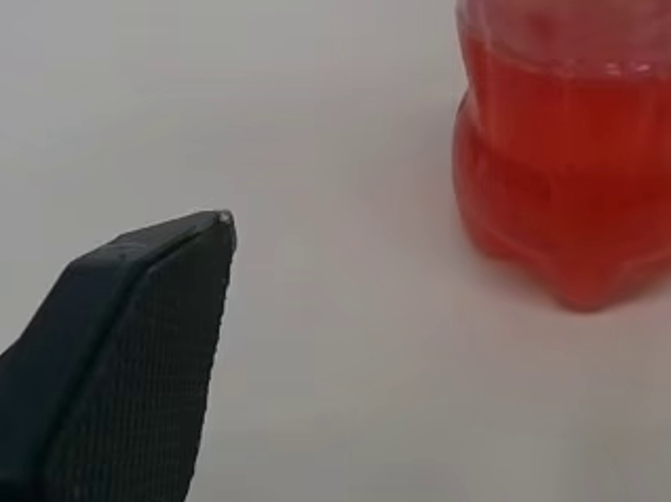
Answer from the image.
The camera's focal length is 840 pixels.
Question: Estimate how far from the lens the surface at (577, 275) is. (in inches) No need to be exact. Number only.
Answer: 7

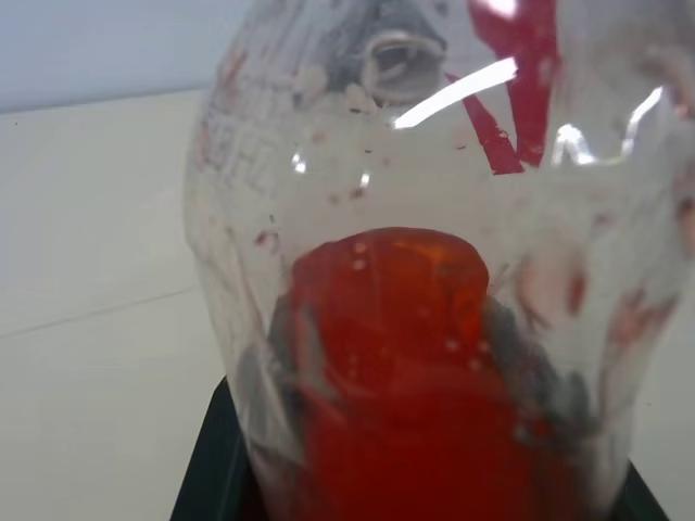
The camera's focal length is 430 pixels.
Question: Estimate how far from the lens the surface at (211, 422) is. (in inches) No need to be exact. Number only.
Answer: 3

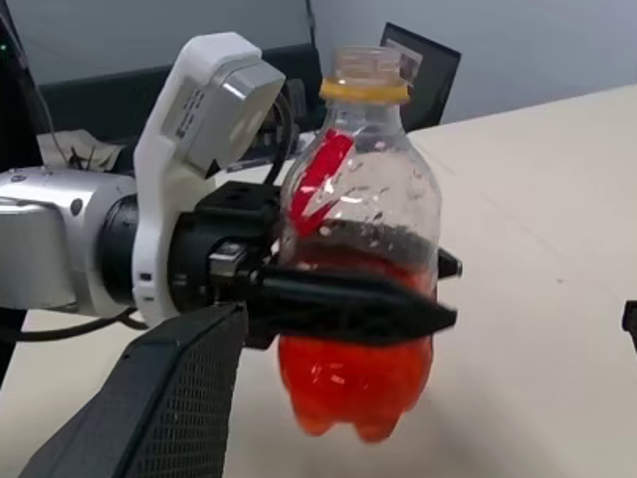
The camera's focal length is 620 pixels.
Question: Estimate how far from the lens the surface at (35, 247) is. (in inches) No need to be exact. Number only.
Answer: 10

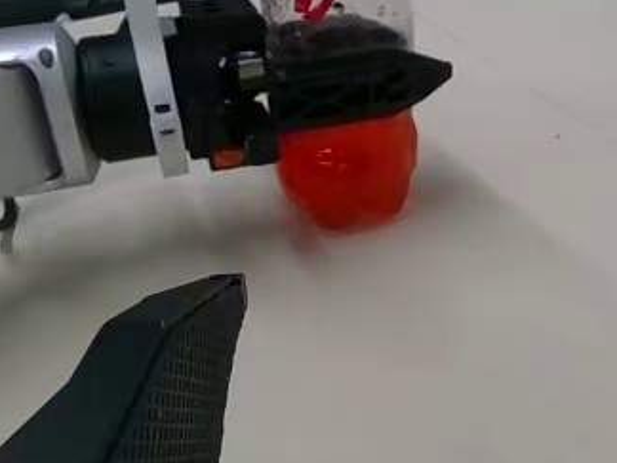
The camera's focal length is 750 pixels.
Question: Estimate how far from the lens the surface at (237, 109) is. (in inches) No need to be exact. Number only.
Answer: 11

